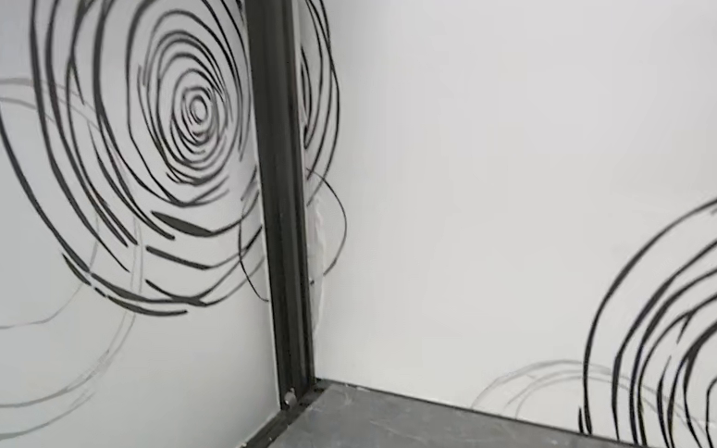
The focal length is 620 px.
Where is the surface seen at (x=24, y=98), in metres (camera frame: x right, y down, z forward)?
(-0.194, -0.065, 0.366)

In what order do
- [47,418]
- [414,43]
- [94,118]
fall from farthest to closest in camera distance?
[414,43]
[94,118]
[47,418]

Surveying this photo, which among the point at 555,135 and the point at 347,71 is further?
the point at 347,71

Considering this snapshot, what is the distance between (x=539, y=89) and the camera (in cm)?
52.4

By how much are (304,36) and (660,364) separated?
401 millimetres

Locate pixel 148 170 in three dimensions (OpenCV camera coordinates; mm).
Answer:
(-153, -33, 456)

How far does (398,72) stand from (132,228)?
0.261 m

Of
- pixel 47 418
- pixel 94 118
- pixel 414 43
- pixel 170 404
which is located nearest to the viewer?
pixel 47 418

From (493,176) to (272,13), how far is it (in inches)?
8.83

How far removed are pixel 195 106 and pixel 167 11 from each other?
64 millimetres

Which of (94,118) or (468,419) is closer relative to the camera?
(94,118)

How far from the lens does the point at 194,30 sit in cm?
49.9

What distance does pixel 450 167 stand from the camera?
564mm

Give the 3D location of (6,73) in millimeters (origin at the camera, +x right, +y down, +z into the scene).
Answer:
(-197, -76, 356)

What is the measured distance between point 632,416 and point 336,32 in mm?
398

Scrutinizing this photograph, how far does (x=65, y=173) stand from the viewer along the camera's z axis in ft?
1.279

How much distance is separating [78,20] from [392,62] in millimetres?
263

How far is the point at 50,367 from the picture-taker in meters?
0.375

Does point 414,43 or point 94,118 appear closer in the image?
point 94,118

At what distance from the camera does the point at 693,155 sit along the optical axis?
485 mm

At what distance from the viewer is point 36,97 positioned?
37.3cm

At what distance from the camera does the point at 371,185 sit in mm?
599

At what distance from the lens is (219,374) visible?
0.532m
